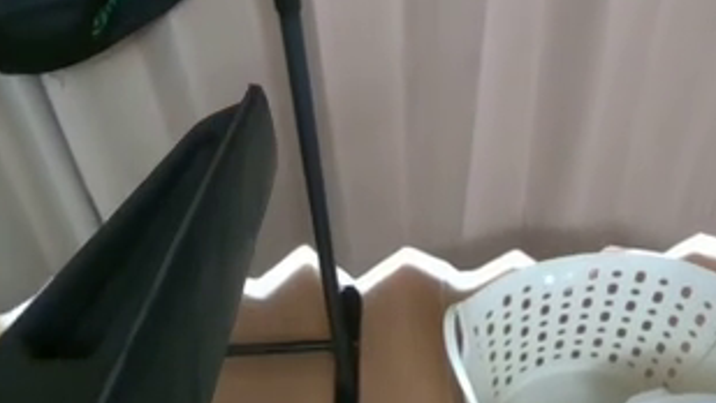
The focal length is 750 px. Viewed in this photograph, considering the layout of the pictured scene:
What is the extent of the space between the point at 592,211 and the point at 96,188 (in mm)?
847

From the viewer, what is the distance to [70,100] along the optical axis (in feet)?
3.79

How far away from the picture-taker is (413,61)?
3.717 ft

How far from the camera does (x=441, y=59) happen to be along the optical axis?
1.12 meters

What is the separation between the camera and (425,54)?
1.12 meters

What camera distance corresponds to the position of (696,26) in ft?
3.42

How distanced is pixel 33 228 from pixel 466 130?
0.78m

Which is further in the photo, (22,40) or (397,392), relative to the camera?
(397,392)

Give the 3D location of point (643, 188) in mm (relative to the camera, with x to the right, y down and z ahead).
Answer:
(522, -21, 1314)

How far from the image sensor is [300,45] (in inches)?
31.25

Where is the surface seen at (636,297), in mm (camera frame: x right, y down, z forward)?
(436, 153, 1132)

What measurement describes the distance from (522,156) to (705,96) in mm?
322

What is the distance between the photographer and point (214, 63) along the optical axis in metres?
1.12

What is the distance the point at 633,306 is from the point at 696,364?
0.437ft

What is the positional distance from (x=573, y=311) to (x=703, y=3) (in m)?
0.52

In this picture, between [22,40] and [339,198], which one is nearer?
[22,40]

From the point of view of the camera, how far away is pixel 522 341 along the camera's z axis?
3.869ft

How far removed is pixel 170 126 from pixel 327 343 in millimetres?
469

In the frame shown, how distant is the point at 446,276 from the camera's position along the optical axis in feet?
4.91

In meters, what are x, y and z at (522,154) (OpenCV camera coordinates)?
(0.284, -0.081, 1.265)
